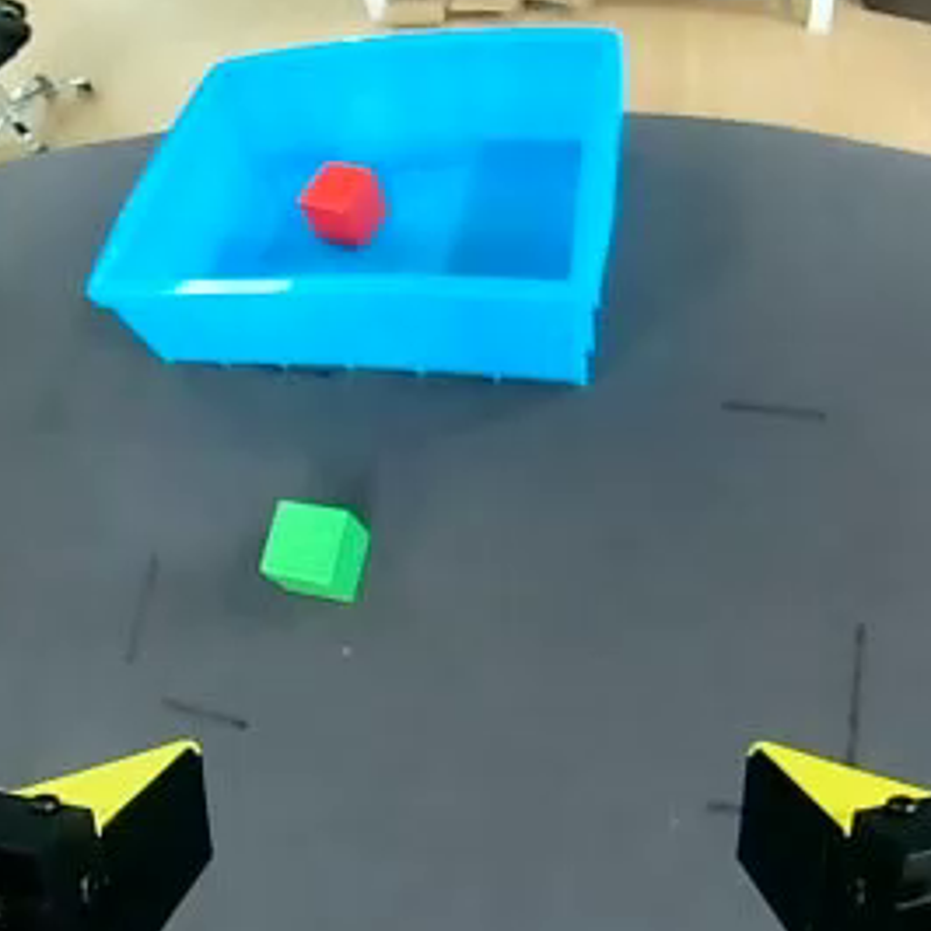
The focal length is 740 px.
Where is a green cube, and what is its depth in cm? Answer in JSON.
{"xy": [316, 544], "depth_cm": 27.6}
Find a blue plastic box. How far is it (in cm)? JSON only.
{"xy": [488, 131], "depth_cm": 36.5}
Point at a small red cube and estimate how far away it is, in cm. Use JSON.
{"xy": [341, 201], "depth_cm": 33.5}
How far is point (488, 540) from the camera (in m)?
0.297
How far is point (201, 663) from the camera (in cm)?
29.7
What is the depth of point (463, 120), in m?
0.359
